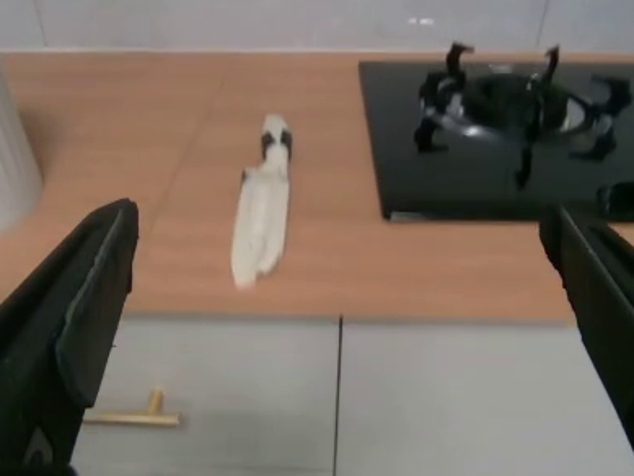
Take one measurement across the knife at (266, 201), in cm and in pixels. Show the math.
Real size ≈ 4.1 cm
Edge pixels: (239, 199), (287, 204)
Size in the image = sqrt((287 - 239)^2 + (204 - 199)^2) = 48 px
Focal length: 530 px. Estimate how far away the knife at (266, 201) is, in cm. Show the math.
Depth = focal length * real size / size in the image = 530 * 4.1 / 48 = 45.3 cm
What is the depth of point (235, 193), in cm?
46.7
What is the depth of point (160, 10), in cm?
85.3
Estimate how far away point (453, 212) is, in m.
0.443
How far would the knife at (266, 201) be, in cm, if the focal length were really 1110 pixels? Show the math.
Depth = focal length * real size / size in the image = 1110 * 4.1 / 48 = 94.8 cm
